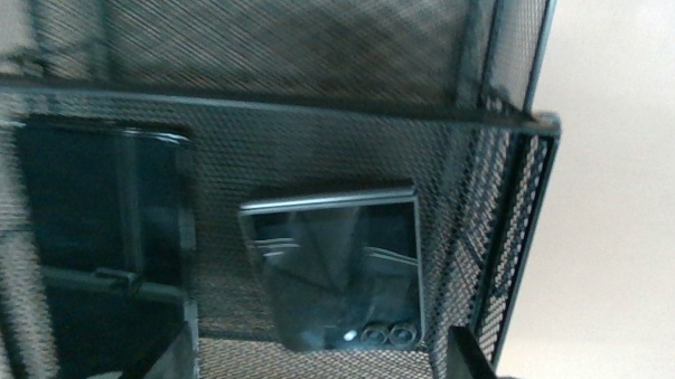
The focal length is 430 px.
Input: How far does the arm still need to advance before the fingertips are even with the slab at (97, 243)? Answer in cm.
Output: Close to 6.6 centimeters.
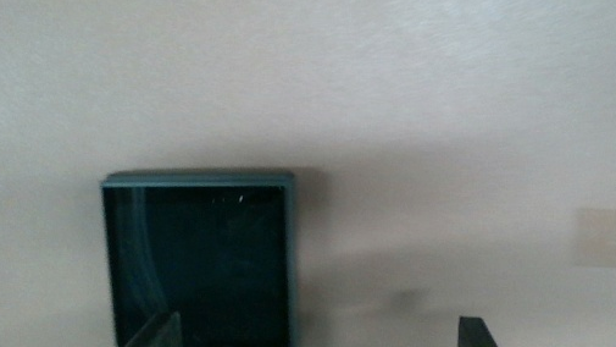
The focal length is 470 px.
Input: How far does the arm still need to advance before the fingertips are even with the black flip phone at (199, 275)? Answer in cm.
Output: Close to 1.4 centimeters.
